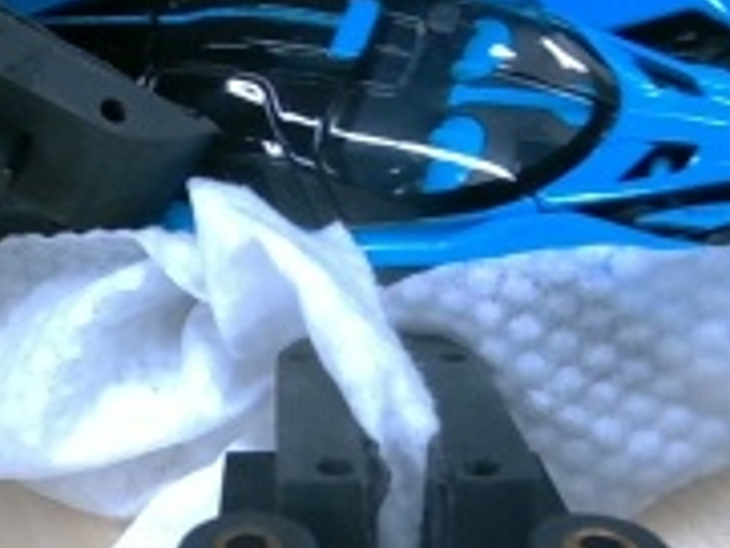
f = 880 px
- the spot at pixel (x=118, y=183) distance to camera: 98 millimetres
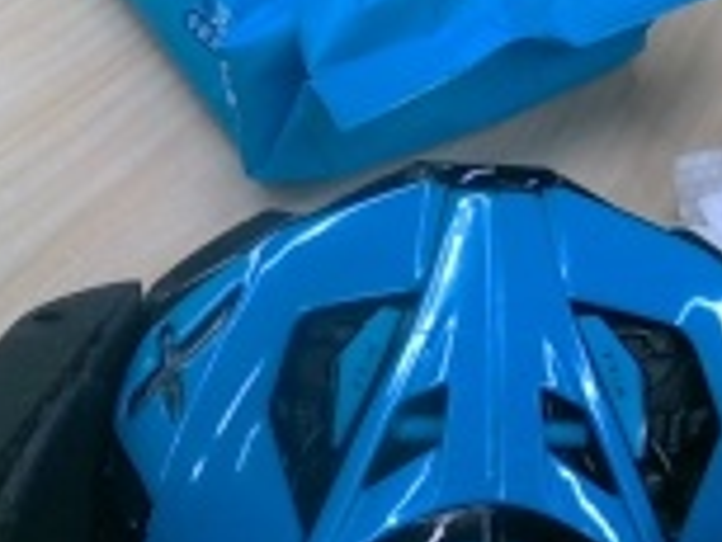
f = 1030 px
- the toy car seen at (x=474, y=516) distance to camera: 71 millimetres
